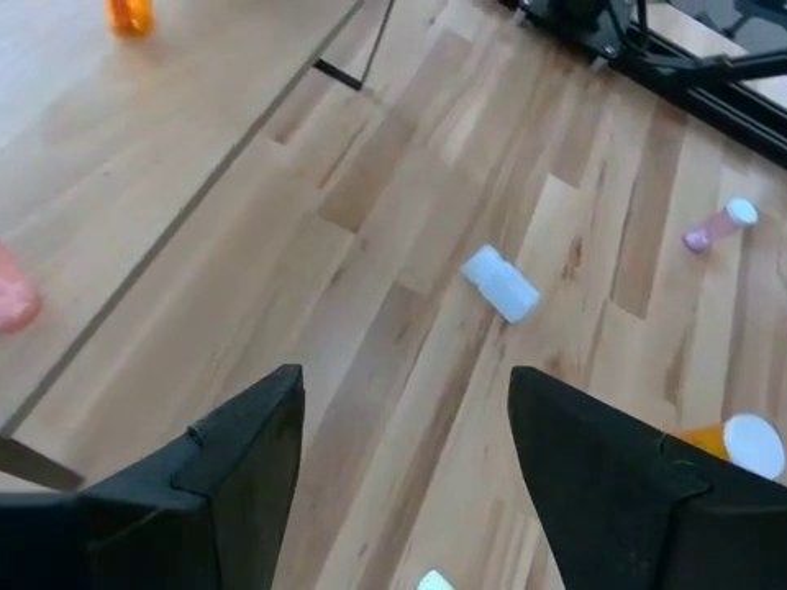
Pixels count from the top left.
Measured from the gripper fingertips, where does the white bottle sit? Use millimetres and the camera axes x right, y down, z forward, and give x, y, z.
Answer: (95, -33, 315)
